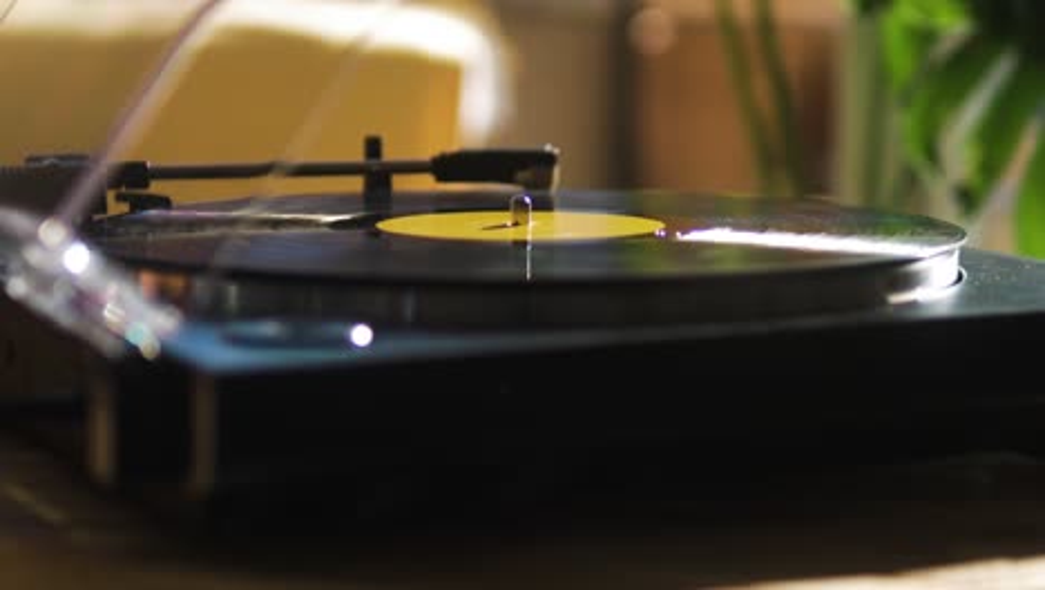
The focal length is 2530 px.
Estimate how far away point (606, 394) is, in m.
0.738
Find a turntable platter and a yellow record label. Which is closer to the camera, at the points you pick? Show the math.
Turntable platter: pixel (548, 267), depth ≈ 80.6 cm
Yellow record label: pixel (521, 231), depth ≈ 92.5 cm
Depths: 80.6 < 92.5
Closer to the camera: turntable platter
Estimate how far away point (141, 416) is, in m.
0.705
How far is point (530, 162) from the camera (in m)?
1.107
